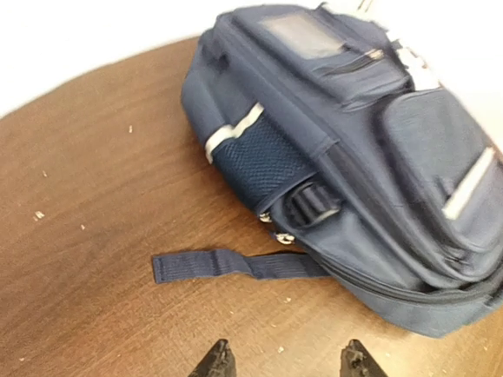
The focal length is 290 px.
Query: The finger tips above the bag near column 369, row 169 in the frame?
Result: No.
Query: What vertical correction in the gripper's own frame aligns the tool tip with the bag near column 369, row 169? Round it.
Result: Shift 2cm up.
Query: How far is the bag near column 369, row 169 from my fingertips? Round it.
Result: The fingertips are 15cm from the bag.
